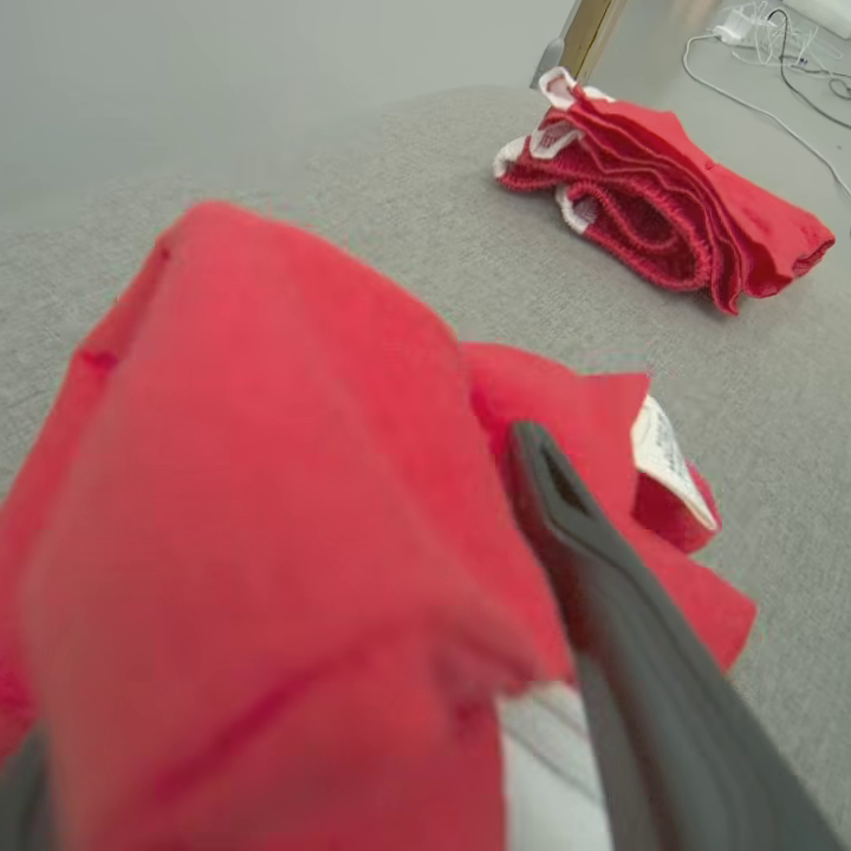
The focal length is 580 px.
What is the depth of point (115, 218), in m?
0.243
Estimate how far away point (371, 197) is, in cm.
29.1
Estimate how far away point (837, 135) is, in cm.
170.0
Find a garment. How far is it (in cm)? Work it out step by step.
Pixel: (683, 220)
Opposite edges: (542, 119), (789, 281)
Span in pixels = √((789 − 542)² + (281 − 119)²) = 295 px
True span ≈ 14.2 cm
Depth = focal length × true span ÷ span in pixels = 580 × 14.2 ÷ 295 = 27.9 cm
